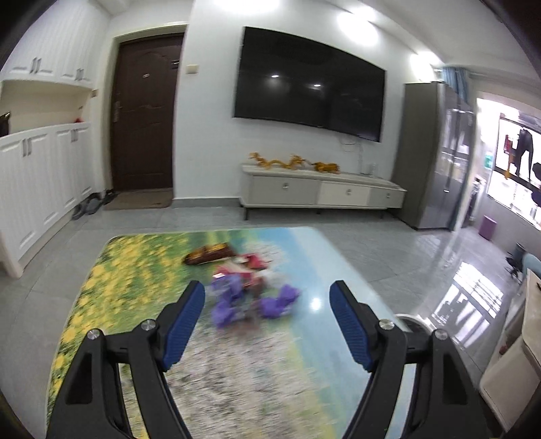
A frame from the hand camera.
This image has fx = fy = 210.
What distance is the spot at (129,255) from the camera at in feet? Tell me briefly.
I'd estimate 1.3 ft.

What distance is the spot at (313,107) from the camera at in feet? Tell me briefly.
I'd estimate 5.2 ft.

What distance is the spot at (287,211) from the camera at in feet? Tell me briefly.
I'd estimate 6.5 ft.

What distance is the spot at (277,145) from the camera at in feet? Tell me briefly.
I'd estimate 5.8 ft.

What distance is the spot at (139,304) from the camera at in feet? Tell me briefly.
I'd estimate 0.9 ft.

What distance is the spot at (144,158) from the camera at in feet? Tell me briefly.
I'd estimate 6.6 ft.

